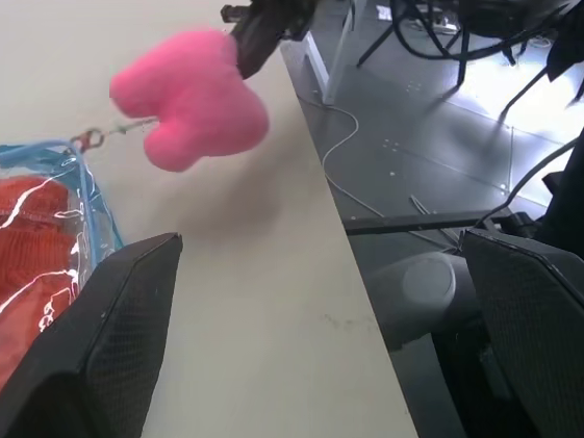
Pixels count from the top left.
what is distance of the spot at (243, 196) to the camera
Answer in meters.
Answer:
0.331
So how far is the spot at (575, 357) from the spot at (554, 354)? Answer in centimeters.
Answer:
0.4
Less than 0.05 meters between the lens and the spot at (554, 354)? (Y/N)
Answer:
N
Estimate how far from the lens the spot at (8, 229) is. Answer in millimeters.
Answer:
231
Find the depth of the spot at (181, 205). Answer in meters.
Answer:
0.310
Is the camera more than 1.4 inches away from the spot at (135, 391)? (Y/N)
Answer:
Y
